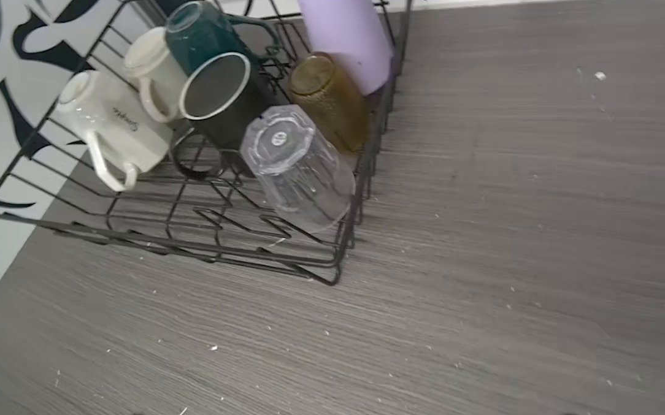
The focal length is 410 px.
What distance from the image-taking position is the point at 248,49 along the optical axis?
49.3 cm

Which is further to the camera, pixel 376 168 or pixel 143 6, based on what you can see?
pixel 143 6

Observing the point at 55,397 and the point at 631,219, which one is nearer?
the point at 631,219

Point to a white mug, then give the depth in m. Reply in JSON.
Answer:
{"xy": [109, 124], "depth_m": 0.490}

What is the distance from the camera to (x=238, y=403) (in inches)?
14.92

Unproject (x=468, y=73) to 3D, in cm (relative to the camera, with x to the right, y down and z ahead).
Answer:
(15.4, -14.0, 45.1)

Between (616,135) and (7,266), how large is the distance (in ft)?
2.687

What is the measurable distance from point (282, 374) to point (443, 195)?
0.699ft

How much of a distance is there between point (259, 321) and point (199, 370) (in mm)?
72

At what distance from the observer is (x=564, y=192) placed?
0.345m

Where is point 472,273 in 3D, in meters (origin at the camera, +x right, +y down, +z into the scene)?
(0.120, 0.053, 0.345)

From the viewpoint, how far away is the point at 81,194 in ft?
2.089

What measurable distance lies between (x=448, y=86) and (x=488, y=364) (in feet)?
0.917

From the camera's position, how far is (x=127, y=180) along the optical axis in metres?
0.520

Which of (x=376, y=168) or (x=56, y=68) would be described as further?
(x=56, y=68)

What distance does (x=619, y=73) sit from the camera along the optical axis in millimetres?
378

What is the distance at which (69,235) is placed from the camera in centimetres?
59.4

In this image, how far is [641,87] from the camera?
361mm
